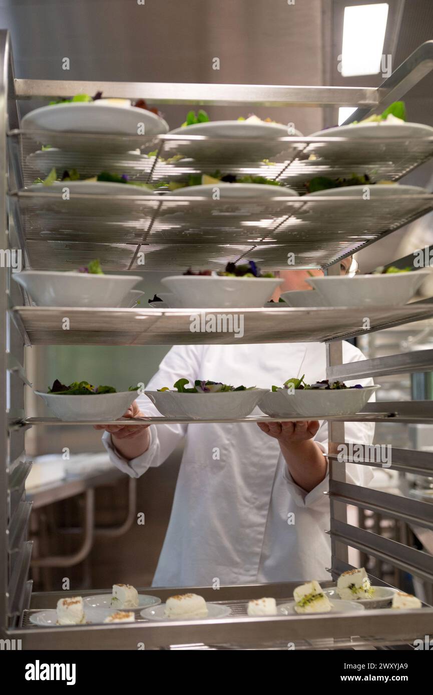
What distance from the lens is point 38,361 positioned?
305 centimetres

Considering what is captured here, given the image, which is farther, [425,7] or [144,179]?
[425,7]

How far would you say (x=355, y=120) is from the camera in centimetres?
133

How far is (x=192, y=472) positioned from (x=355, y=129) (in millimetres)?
1044

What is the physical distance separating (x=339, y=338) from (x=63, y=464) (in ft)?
6.47

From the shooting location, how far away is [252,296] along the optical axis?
0.99 metres

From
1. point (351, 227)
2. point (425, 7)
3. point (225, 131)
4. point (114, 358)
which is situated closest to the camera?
point (225, 131)

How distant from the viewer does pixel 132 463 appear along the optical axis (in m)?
1.48

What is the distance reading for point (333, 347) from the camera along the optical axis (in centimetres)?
149

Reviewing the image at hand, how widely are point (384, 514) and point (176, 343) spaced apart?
0.48 meters

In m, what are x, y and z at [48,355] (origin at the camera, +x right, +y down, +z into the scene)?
(-0.76, 0.04, 3.04)

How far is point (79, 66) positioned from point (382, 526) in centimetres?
246

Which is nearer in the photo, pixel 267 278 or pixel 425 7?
pixel 267 278

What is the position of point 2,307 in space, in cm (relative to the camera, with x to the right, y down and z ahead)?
(-28, -5, 88)

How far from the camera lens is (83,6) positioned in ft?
5.09

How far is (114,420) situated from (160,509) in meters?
2.26

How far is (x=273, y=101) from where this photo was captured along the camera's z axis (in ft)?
3.63

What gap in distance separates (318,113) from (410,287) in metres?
1.18

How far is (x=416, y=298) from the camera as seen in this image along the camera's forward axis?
2.91 m

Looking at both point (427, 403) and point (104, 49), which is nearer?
point (427, 403)

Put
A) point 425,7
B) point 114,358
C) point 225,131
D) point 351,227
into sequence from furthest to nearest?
1. point 114,358
2. point 425,7
3. point 351,227
4. point 225,131

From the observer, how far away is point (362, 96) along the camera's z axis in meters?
1.22

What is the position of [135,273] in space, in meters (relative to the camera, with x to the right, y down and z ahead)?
(-0.31, -0.29, 2.61)
